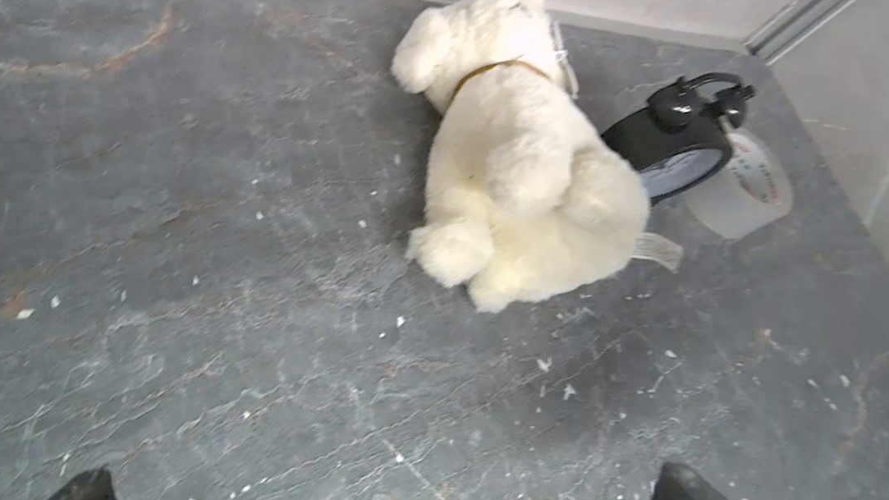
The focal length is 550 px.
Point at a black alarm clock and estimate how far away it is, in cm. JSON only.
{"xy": [671, 139], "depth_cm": 42.4}
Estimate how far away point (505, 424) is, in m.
0.364
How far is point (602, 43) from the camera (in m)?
0.624
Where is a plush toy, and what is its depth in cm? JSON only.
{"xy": [540, 207], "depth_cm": 31.5}
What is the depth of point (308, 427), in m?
0.319
